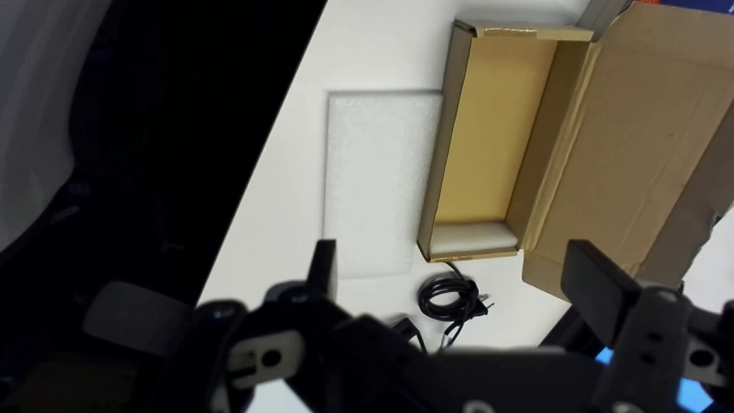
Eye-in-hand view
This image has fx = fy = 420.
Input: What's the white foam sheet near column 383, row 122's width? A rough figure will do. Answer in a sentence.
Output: Width-wise, the white foam sheet near column 383, row 122 comes in at 11 centimetres.
